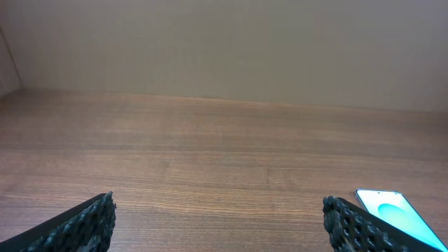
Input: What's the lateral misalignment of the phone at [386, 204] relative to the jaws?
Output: 23.3 cm right
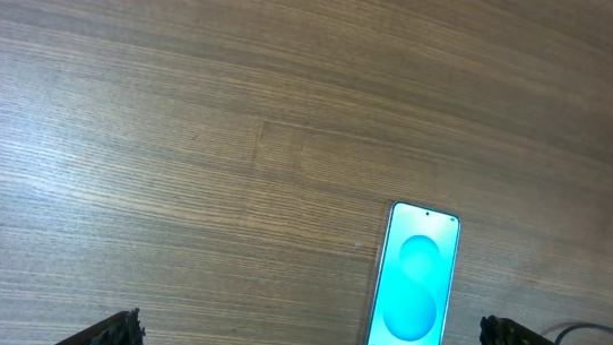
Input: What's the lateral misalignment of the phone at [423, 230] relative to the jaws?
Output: 9.6 cm right
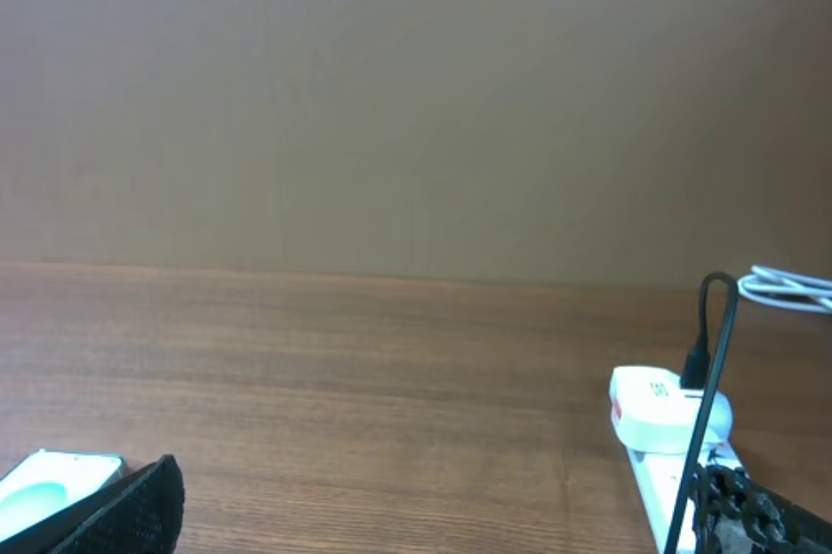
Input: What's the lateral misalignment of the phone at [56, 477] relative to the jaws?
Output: 24.2 cm left
